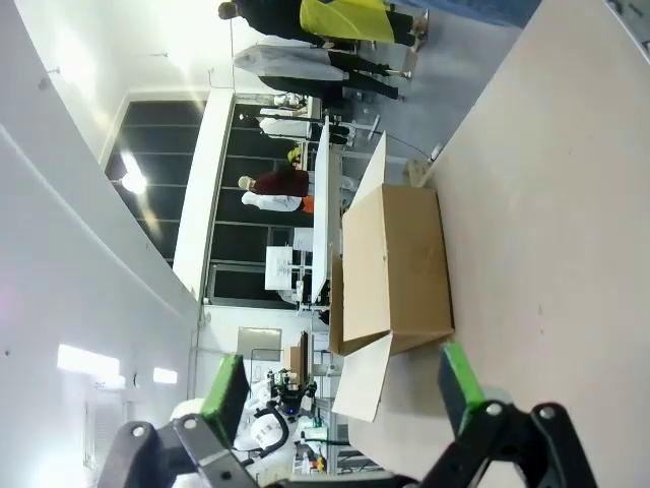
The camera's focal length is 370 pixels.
Of point (x=272, y=160) and point (x=545, y=242), nearest the camera position is point (x=545, y=242).
The depth of point (x=208, y=184) is 517 cm.
Between point (x=153, y=170) and point (x=577, y=147), the nearer to the camera turns out to be point (x=577, y=147).
Point (x=79, y=102) appears at a camera distance of 340 cm.
From where the picture was taken, point (x=211, y=350) is about 524 cm away.
